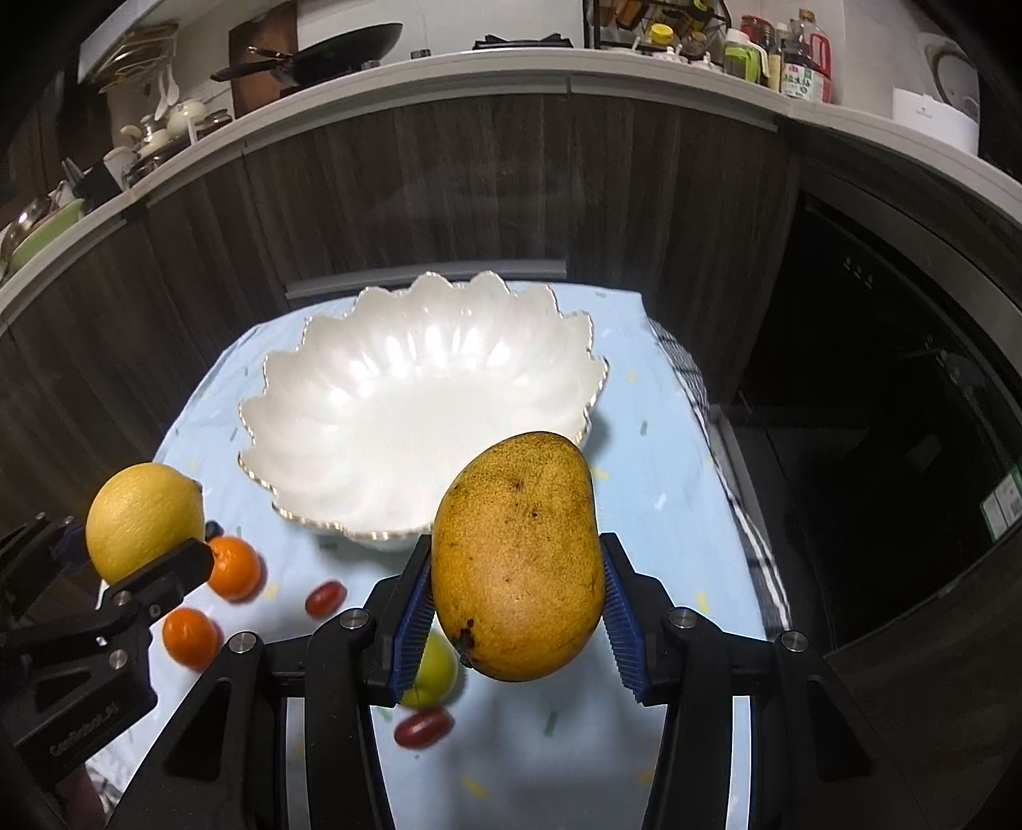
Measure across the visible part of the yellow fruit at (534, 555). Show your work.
Actual size ≈ 4.4 cm
Endpoints: (431, 570), (599, 546)
Size in the image = sqrt((599 - 431)^2 + (570 - 546)^2) = 170 px
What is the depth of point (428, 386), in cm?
34.8
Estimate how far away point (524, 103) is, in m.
0.429
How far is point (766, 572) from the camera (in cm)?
21.8
